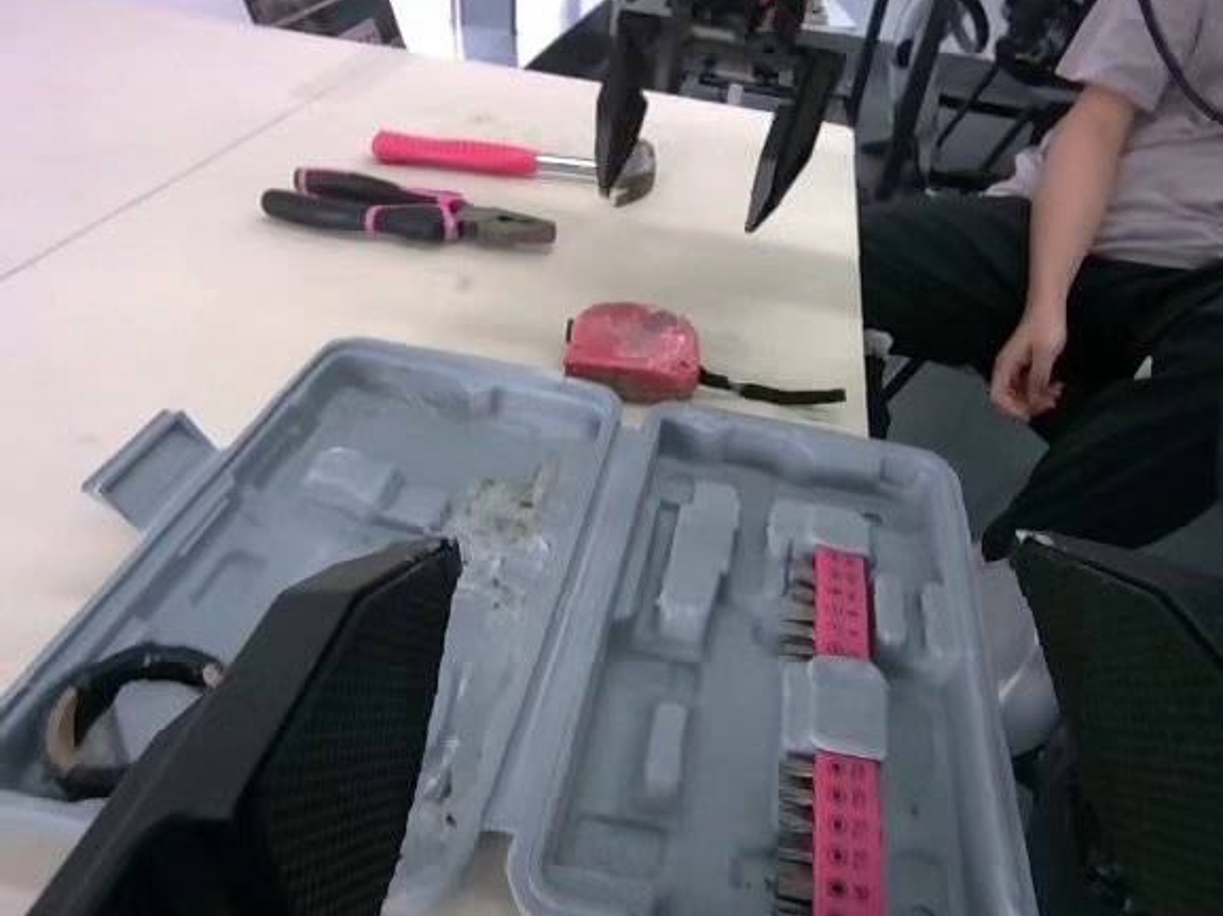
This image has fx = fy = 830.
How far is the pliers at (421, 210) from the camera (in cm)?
42.6
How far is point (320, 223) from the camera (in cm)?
42.6
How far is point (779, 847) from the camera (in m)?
0.202
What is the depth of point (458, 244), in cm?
44.1
